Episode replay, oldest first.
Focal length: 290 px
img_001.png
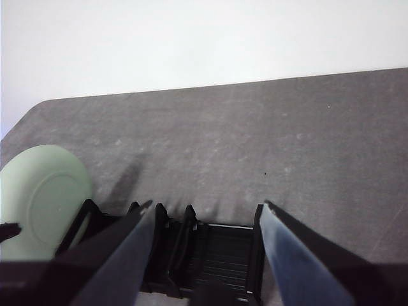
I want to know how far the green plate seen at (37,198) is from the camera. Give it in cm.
~38.5 centimetres
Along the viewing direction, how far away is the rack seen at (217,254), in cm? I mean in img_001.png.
~43.9 centimetres
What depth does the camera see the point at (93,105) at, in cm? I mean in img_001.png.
~84.6 centimetres
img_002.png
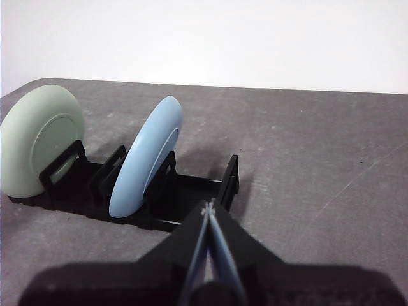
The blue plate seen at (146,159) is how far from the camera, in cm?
~35.2 centimetres
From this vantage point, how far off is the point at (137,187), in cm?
~36.7 centimetres
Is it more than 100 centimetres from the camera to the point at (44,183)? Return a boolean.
false
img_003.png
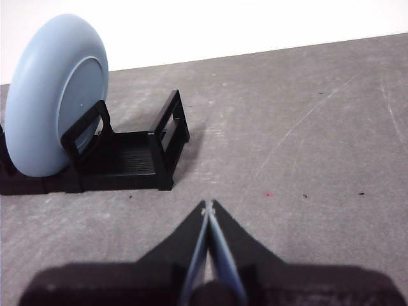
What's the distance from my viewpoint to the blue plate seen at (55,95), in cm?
~28.5 centimetres
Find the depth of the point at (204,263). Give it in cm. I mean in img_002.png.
~11.6 centimetres
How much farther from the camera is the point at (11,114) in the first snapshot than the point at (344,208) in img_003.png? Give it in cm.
76.9 centimetres
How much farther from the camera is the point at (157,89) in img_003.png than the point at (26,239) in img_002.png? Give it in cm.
16.8 centimetres
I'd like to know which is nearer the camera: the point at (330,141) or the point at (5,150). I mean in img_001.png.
the point at (330,141)
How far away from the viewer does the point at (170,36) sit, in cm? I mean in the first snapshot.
~69.1 centimetres
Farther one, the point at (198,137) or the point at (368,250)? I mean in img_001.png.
the point at (198,137)
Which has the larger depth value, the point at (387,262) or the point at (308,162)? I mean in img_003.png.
the point at (308,162)
